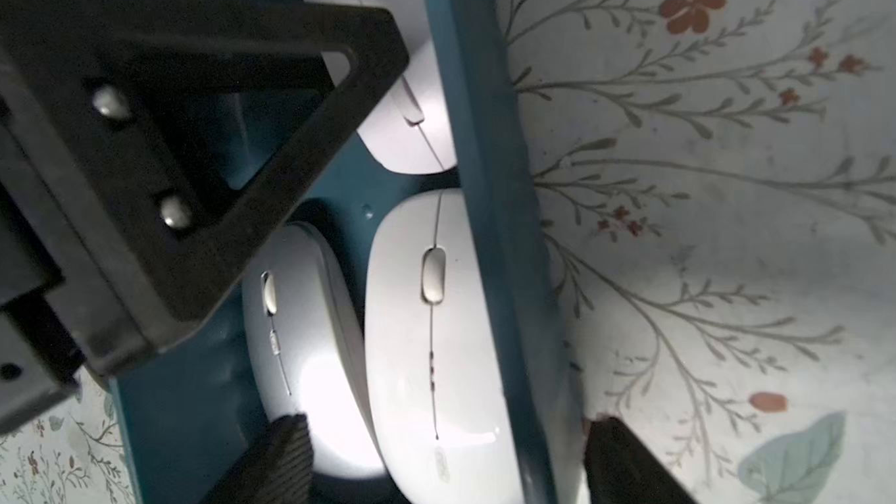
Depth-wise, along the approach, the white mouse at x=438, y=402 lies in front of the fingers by 32 millimeters.
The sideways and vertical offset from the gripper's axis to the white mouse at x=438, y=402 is 5 millimeters to the left and 28 millimeters down.
